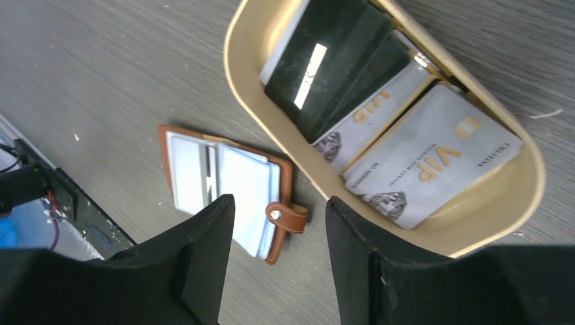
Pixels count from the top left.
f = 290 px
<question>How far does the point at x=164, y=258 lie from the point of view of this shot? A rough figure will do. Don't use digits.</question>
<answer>Seven centimetres</answer>
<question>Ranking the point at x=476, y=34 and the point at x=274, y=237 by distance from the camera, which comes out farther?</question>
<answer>The point at x=274, y=237</answer>
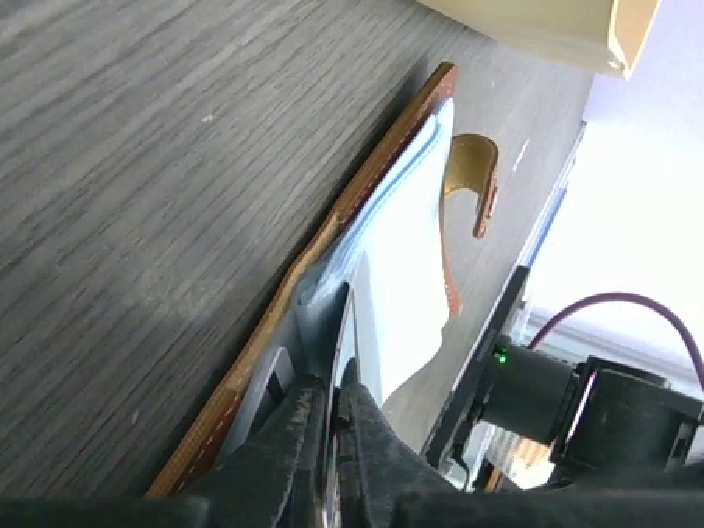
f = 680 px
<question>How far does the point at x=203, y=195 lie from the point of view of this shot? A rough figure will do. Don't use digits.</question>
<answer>Ten centimetres</answer>
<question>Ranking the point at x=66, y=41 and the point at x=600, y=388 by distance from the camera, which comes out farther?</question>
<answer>The point at x=600, y=388</answer>
